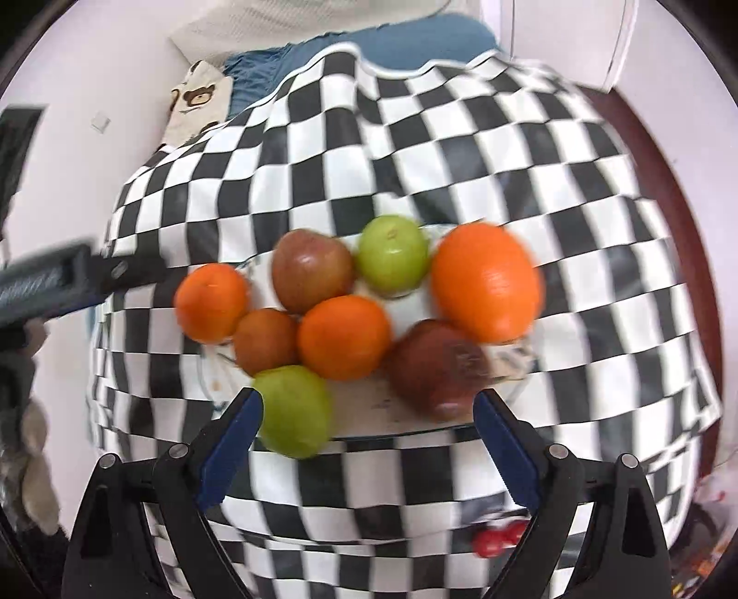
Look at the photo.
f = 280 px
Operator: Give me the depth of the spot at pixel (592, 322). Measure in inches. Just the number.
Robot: 6.7
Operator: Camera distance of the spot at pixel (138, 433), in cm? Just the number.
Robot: 20.1
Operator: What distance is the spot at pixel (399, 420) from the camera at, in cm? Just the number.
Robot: 18.9
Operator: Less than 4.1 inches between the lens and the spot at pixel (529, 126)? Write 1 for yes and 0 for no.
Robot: 0
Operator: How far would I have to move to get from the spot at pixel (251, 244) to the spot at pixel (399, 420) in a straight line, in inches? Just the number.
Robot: 7.6
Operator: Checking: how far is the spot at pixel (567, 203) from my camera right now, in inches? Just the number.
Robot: 7.3
